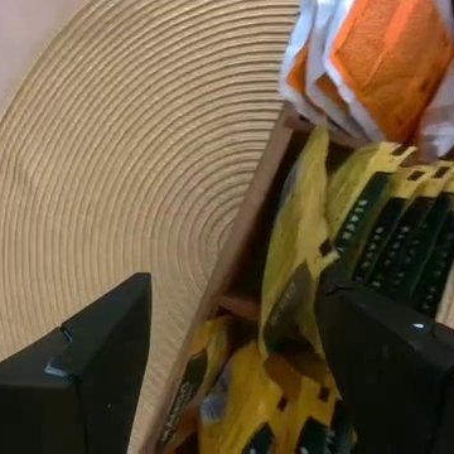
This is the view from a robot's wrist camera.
depth at the leaning yellow sachet at (293, 257) ... 0.128 m
offset from gripper axis to the leaning yellow sachet at (293, 257) ... 0.018 m to the right, then 0.001 m up
